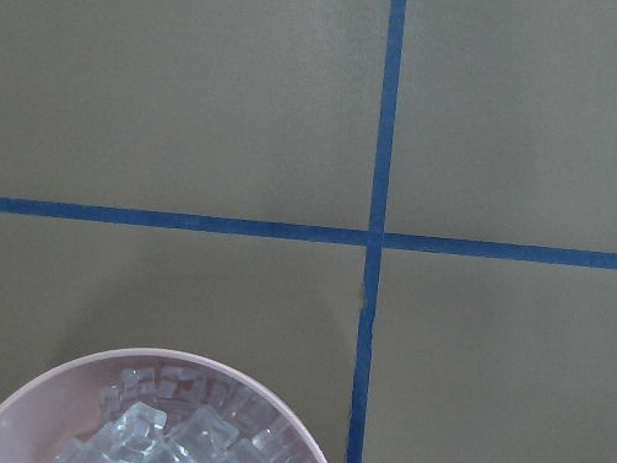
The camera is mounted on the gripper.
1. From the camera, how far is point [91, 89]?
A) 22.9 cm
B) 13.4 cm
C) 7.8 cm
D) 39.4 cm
D) 39.4 cm
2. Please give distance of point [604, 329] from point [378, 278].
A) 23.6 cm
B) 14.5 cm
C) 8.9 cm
B) 14.5 cm
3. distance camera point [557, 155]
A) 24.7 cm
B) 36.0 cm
B) 36.0 cm
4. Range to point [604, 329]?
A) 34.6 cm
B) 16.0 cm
A) 34.6 cm
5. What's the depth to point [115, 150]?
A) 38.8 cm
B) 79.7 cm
A) 38.8 cm
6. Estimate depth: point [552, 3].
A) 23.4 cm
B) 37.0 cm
B) 37.0 cm
